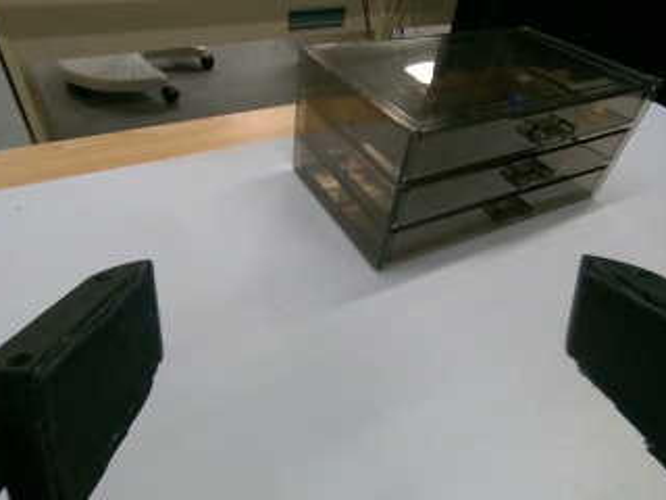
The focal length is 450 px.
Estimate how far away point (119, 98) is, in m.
1.677
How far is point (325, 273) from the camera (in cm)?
30.1
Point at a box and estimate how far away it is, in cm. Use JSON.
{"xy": [469, 134], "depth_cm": 25.9}
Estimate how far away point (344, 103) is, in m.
0.283
